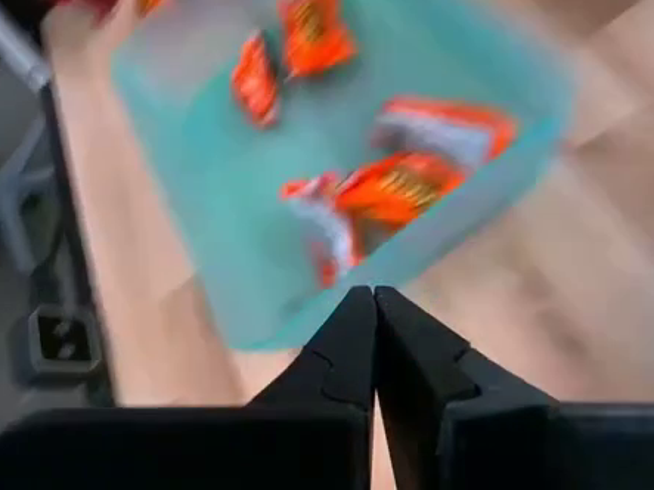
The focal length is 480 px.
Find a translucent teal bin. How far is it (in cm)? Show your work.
Location: (443, 52)
Endpoints: (167, 202), (490, 10)
Span in the image = √((490 - 167)² + (202 - 10)²) = 376 px
Physical span ≈ 24.1 cm
Depth = focal length · physical span / span in the image = 480 · 24.1 / 376 = 30.8 cm
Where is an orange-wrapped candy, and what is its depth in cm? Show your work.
Location: (318, 39)
Endpoints: (285, 38), (341, 23)
Span in the image = √((341 - 285)² + (38 - 23)²) = 58 px
Physical span ≈ 3.9 cm
Depth = focal length · physical span / span in the image = 480 · 3.9 / 58 = 32.3 cm
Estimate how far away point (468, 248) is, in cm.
25.2
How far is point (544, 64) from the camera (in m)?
0.264
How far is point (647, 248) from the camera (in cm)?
21.5
